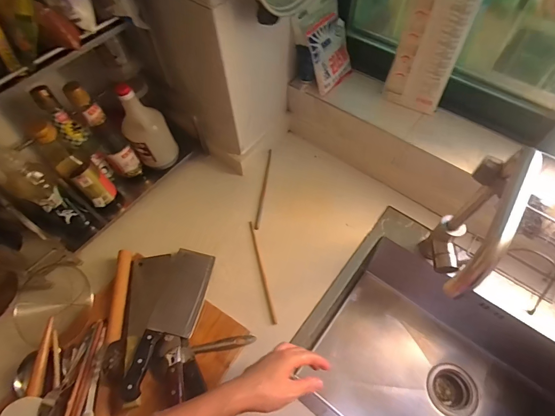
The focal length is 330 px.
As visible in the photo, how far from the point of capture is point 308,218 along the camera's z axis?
2.534 feet

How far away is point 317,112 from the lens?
0.77 meters

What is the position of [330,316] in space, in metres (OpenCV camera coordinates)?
(0.129, 0.265, 0.799)

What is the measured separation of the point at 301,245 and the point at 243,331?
0.23 meters

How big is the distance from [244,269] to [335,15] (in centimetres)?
58.4

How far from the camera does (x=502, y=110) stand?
25.46 inches

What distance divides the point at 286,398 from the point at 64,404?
1.243 feet

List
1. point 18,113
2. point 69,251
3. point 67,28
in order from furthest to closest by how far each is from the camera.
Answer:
point 69,251, point 18,113, point 67,28

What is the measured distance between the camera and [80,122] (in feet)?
2.14

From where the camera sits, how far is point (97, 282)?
28.57 inches

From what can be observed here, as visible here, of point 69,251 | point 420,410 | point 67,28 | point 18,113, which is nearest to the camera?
point 67,28

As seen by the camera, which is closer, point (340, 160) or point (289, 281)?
point (289, 281)

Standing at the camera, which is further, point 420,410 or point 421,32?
point 420,410

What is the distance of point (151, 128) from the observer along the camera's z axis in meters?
0.69

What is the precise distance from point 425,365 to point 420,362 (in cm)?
1.1

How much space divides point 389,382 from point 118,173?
828mm

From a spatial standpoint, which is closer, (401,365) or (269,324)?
(269,324)

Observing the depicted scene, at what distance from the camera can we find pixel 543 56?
1064 mm

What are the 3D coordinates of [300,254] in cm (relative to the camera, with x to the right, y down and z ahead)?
(5.1, 10.5, 73.1)

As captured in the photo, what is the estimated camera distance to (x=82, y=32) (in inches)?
20.69

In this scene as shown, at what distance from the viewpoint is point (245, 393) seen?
1.345 feet

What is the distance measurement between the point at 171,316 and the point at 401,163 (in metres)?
0.59

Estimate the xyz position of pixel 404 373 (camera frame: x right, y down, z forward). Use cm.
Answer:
(30.8, 40.1, 78.8)
